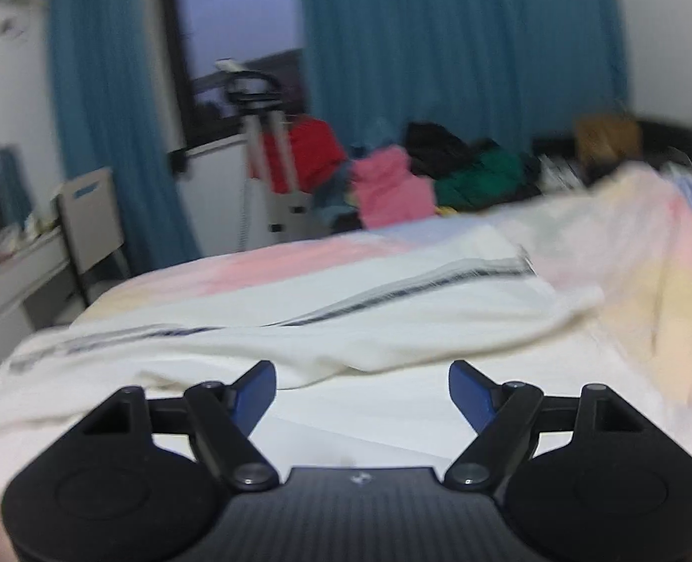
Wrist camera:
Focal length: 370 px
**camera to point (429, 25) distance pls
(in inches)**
Close to 53.9 inches.

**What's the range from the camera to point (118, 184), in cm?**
Close to 179.9 centimetres.

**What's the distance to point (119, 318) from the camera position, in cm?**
I'd say 58.9 centimetres.

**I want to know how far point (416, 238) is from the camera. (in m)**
The camera is 0.605 metres from point (416, 238).

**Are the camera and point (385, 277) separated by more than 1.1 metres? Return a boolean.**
False

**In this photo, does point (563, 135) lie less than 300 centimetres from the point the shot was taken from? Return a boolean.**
True

